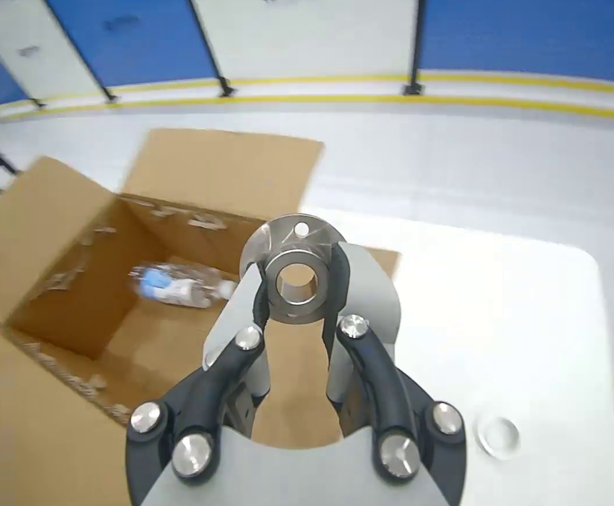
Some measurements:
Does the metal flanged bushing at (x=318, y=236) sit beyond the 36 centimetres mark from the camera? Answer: No
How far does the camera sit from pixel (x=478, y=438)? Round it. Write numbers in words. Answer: Thirty centimetres
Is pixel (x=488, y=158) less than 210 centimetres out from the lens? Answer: Yes
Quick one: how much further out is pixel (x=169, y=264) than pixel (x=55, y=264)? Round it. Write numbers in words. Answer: Twelve centimetres
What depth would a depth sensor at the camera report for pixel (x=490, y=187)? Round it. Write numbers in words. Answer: One hundred twenty-nine centimetres
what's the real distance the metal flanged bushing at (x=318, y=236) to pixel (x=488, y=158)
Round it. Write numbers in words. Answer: One hundred sixty-two centimetres
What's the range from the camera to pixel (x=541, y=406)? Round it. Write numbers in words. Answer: Thirty centimetres
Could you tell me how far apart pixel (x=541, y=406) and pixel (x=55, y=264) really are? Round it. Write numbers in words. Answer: Sixty-three centimetres
